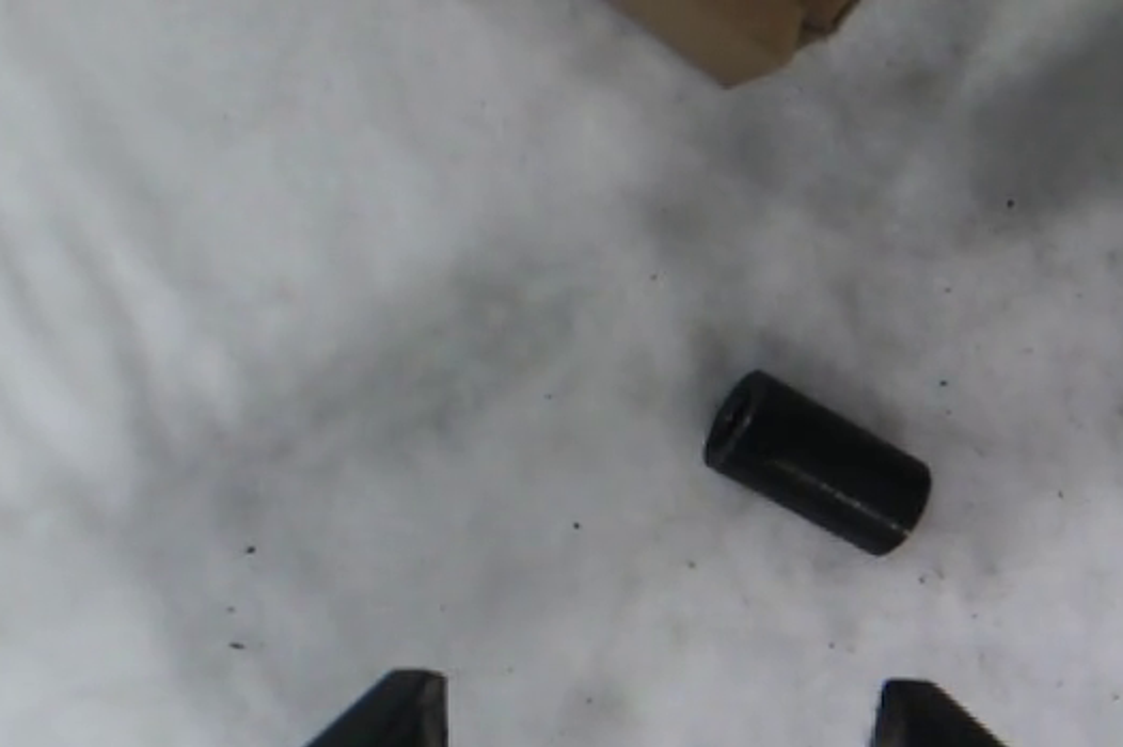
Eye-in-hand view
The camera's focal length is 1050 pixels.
Q1. Please estimate the real-world length of the short black cylindrical sleeve, taking its longest visible dimension. I need it in m.
A1. That's around 0.036 meters.

Q2. What's the range from the camera to the white bench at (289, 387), in m?
A2. The depth is 0.163 meters.

Q3. For a two-finger grasp, how wide is the short black cylindrical sleeve, in m?
A3. It measures about 0.016 meters.

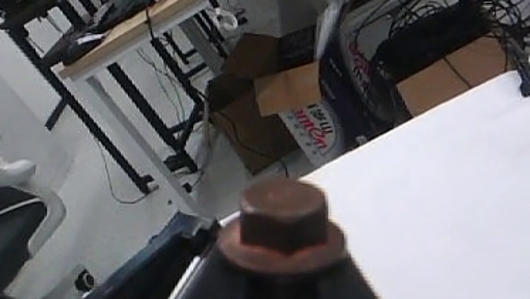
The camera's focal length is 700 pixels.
Q4. What's the range from the camera to the rusty bolt, in m?
A4. The depth is 0.105 meters.

Q5. For a two-finger grasp, how wide is the rusty bolt, in m?
A5. It measures about 0.018 meters.

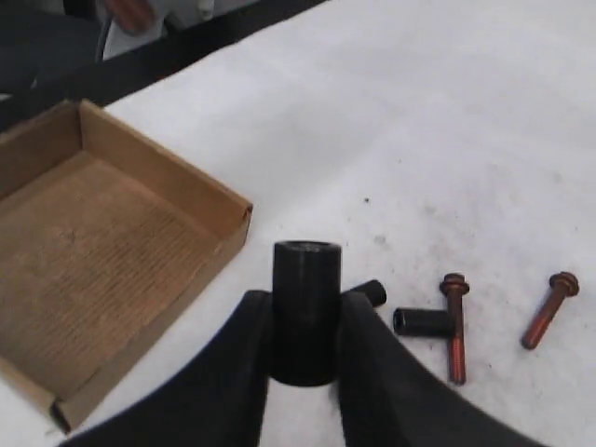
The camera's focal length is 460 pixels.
Q6. What's the range from the camera to the sleeve, in m?
A6. The depth is 0.104 meters.

Q7. For a two-finger grasp, how wide is the sleeve, in m?
A7. It measures about 0.015 meters.

